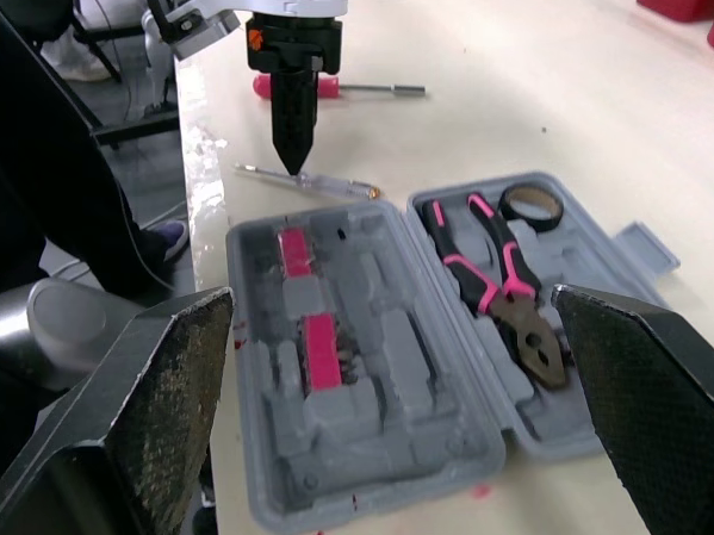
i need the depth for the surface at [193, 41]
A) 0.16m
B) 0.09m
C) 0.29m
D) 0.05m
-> C
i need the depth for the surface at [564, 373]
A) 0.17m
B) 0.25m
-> B
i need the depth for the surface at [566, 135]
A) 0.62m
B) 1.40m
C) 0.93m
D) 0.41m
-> D
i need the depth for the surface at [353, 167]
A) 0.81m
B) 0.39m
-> B
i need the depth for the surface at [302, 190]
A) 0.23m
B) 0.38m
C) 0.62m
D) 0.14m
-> B
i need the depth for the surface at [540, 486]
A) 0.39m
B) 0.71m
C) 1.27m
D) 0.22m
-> D
